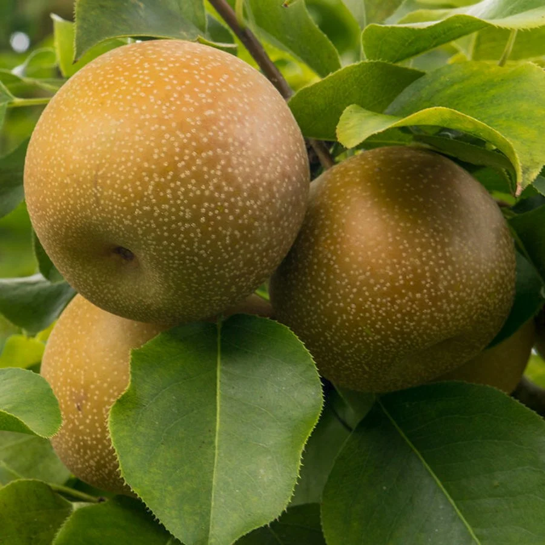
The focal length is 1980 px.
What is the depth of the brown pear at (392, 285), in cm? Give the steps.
Edge pixels: (394, 146), (392, 392)
True span ≈ 7.0 cm
Apparent span = √((394 - 392)² + (392 - 146)²) = 246 px
Distance from the camera = focal length × true span / apparent span = 1980 × 7.0 / 246 = 56.3 cm
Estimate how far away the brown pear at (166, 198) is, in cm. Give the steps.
Edge pixels: (23, 181), (309, 181)
True span ≈ 7.8 cm
Apparent span = 309 - 23 = 286 px
Distance from the camera = focal length × true span / apparent span = 1980 × 7.8 / 286 = 54.0 cm
